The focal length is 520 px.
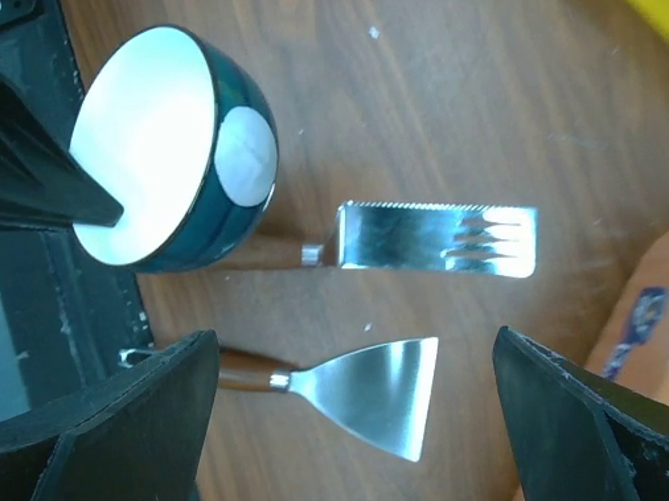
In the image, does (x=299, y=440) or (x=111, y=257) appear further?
(x=299, y=440)

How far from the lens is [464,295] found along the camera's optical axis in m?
0.362

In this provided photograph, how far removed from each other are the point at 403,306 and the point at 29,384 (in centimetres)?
29.8

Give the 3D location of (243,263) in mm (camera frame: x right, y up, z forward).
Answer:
(-59, -9, 347)

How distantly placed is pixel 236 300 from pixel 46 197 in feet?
0.551

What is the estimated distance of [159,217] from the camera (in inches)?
10.52

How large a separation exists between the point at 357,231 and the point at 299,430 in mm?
152

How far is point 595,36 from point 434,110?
0.120 m

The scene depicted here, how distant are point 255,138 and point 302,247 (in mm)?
138

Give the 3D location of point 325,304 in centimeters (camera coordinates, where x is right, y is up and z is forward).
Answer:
(-0.6, -4.0, 37.9)

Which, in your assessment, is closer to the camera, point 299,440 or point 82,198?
point 82,198

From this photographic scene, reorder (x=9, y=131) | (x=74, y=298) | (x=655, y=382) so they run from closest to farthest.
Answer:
(x=655, y=382) → (x=9, y=131) → (x=74, y=298)

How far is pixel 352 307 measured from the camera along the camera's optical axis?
375 millimetres

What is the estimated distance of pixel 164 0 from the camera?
0.412 m

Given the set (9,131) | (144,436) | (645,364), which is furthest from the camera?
(9,131)

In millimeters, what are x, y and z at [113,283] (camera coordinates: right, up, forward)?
(-170, -26, 406)

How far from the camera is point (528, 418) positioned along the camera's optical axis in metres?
0.115

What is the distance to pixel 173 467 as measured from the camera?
0.365 ft

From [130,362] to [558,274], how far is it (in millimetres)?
310

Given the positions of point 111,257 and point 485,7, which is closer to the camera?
point 111,257

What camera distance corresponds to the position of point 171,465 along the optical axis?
0.111m

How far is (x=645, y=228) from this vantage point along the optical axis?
343 mm

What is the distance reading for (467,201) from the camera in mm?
365
